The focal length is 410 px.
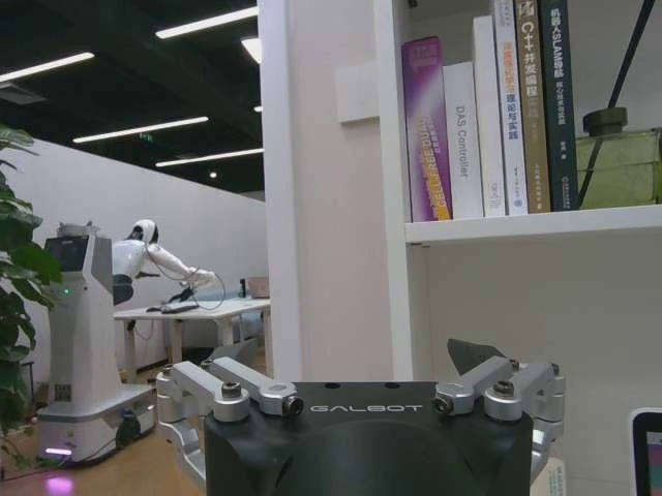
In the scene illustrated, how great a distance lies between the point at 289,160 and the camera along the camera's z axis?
66.8 centimetres

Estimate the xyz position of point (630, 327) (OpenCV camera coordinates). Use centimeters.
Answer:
(39.2, 9.7, 52.8)

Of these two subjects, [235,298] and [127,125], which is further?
[127,125]

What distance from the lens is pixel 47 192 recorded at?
326.4 centimetres

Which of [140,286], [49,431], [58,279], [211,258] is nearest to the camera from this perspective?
[58,279]

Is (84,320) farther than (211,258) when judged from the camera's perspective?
No

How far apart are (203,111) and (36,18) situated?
7.081ft

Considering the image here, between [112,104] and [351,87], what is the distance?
7048 mm

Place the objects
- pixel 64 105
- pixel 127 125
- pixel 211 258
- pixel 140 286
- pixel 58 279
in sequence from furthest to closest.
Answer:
pixel 127 125, pixel 64 105, pixel 211 258, pixel 140 286, pixel 58 279

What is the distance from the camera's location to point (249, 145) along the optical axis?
6531mm

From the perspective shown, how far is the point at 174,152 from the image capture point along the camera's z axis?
22.034 feet

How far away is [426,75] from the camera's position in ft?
1.416

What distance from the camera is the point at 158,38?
4.446 metres

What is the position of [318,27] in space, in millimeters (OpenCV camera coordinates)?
(-22, -373, 668)

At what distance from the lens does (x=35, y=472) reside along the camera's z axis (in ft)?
7.048

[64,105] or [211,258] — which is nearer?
[211,258]

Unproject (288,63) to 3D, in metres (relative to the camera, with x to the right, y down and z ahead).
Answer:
(-0.073, -0.317, 0.677)

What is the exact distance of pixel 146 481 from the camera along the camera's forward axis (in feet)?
6.575

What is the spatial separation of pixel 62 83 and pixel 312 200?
661.4 cm

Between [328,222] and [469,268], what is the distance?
228 millimetres

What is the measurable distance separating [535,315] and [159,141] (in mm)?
7306

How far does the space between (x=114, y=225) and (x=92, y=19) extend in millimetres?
1967

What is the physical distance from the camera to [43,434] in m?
2.176
